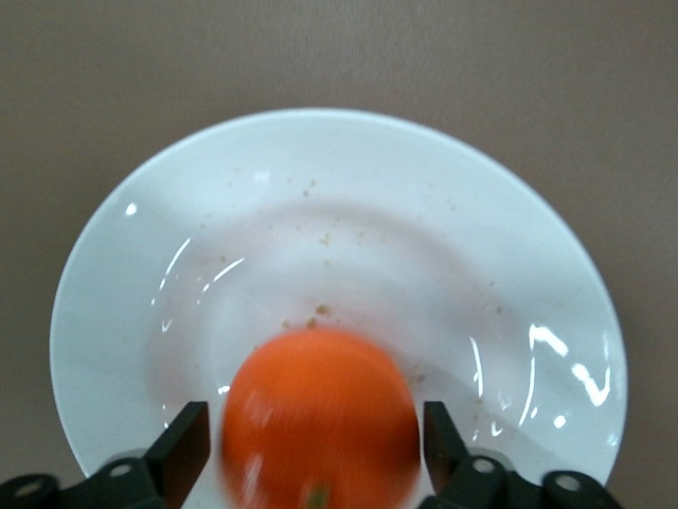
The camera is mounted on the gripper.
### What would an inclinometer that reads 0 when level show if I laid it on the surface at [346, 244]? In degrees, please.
11°

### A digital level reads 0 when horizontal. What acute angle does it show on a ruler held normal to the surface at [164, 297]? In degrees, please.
67°

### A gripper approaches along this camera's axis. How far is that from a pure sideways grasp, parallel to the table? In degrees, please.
75°

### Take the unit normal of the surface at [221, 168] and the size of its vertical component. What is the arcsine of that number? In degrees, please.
45°

